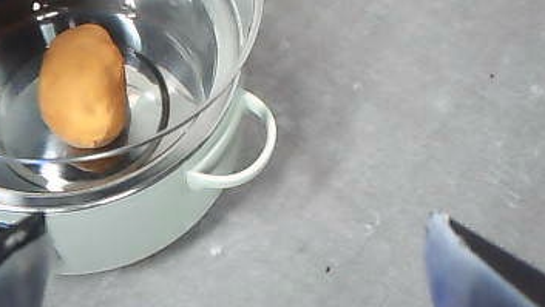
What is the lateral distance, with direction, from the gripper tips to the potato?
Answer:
For the potato: 10.7 cm to the left.
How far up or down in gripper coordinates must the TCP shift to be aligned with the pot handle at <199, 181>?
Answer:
Move 13.4 cm down.
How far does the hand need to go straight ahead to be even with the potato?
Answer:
Approx. 32.5 cm.
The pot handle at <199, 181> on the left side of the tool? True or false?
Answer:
True
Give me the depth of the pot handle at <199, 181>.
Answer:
43.3 cm from the camera.
